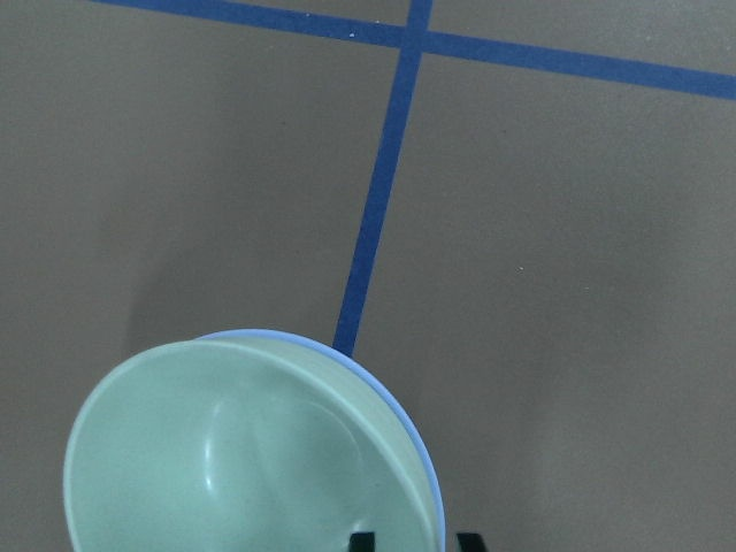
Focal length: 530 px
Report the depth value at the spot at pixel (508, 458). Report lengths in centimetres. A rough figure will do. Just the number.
23
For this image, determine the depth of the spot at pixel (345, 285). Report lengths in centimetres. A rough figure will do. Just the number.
24
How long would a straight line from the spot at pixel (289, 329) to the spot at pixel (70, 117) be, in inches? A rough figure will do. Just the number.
6
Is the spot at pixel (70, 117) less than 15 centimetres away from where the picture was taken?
nope
